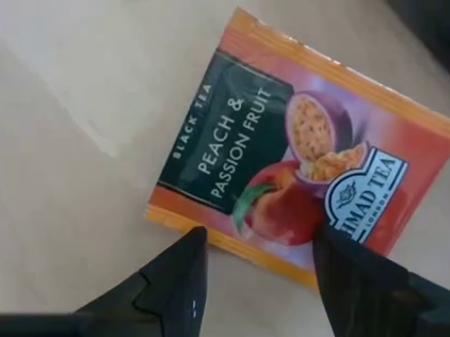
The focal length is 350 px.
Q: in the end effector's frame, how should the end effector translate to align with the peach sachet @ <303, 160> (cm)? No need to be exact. Right 1 centimeter, up 3 centimeters
